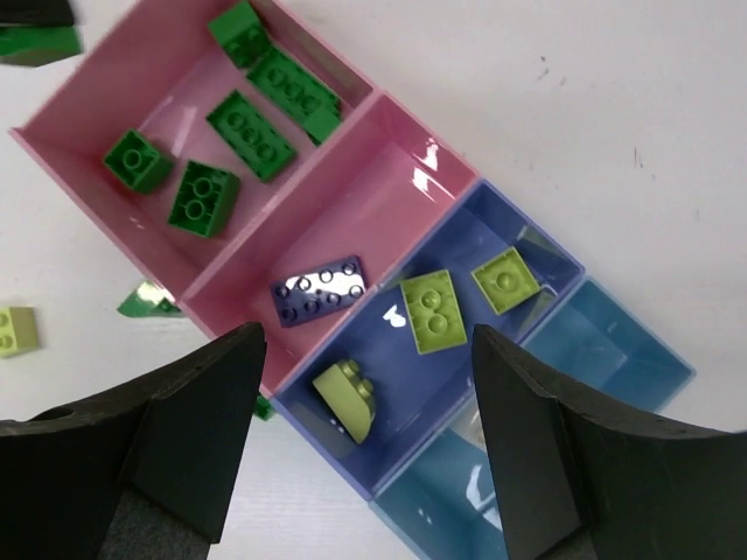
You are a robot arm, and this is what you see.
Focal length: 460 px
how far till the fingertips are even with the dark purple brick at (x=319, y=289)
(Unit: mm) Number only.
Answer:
108
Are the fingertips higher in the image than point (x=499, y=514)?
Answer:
Yes.
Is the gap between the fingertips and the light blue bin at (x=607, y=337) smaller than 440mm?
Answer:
Yes.
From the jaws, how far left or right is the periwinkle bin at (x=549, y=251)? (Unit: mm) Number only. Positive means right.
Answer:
96
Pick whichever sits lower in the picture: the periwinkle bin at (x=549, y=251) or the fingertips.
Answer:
The fingertips.
